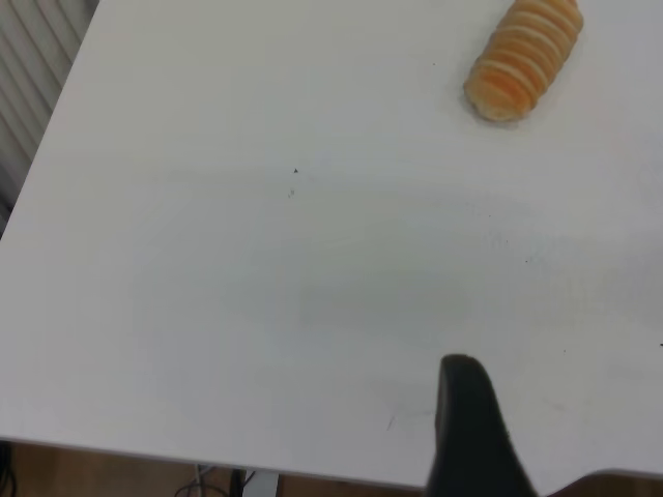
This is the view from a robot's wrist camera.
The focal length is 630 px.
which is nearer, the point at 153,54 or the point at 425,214 the point at 425,214
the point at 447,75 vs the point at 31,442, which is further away the point at 447,75
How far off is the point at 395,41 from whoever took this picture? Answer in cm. 58.2 centimeters
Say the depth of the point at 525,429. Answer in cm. 42.5 centimeters
